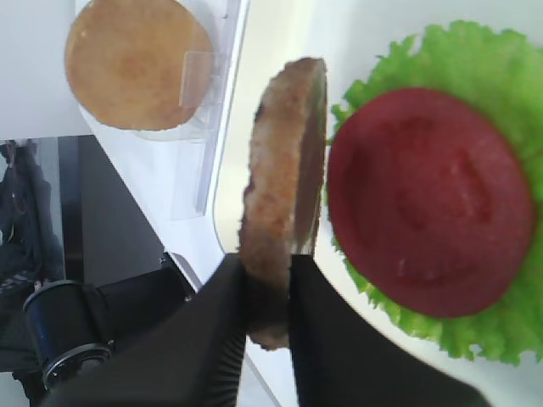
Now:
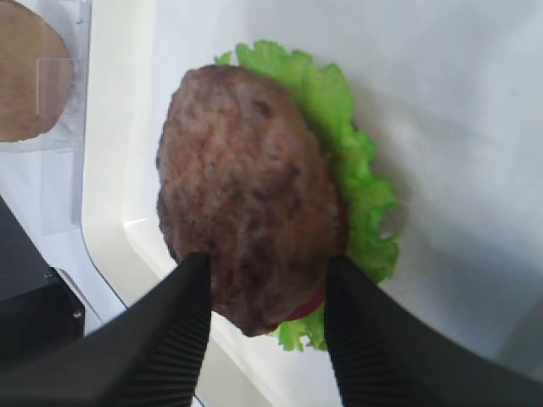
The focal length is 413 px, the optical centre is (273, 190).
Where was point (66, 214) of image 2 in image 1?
[191, 202]
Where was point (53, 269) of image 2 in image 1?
[168, 254]
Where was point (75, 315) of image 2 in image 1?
[186, 299]
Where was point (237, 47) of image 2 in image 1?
[428, 28]
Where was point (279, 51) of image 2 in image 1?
[482, 32]
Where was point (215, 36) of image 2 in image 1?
[380, 24]
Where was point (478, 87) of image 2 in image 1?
out of view
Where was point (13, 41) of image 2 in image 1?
[166, 35]
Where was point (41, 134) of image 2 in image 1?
[179, 124]
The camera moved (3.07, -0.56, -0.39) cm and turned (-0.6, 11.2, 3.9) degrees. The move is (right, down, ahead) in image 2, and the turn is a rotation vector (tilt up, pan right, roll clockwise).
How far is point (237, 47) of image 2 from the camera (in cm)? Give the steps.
Same point in image 1: (428, 28)
Lens distortion: small
With the camera's turn undone = (428, 28) rotated by (0.6, -11.2, -3.9) degrees = (331, 24)
Parallax in x = 331 − 237 = 94 px
Pixels from centre = 331 − 273 = 58 px
Depth = (focal length × move right − pixels from centre × move ahead) / parallax = (413 × 3.07 − 58 × (-0.39)) / 94 = (1267.91 − (-22.62)) / 94 = 1290.53 / 94 = 13.7 cm
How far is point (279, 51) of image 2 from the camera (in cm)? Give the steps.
Same point in image 1: (482, 32)
Lens distortion: small
With the camera's turn undone = (482, 32) rotated by (0.6, -11.2, -3.9) degrees = (379, 28)
Parallax in x = 379 − 279 = 100 px
Pixels from centre = 379 − 273 = 106 px
Depth = (focal length × move right − pixels from centre × move ahead) / parallax = (413 × 3.07 − 106 × (-0.39)) / 100 = (1267.91 − (-41.34)) / 100 = 1309.25 / 100 = 13.1 cm
